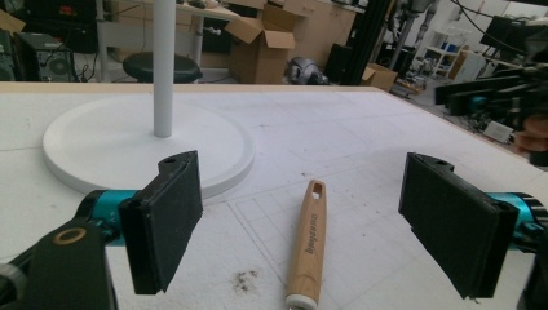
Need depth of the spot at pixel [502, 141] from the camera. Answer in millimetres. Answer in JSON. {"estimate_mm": 2725}
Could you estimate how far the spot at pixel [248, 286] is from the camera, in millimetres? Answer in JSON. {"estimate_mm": 192}
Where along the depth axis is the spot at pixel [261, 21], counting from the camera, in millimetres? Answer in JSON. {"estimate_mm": 2653}
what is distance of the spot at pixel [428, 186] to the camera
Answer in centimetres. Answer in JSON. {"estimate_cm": 8.7}
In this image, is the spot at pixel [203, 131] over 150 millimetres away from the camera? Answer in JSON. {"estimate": true}
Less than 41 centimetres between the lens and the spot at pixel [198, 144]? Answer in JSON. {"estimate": true}
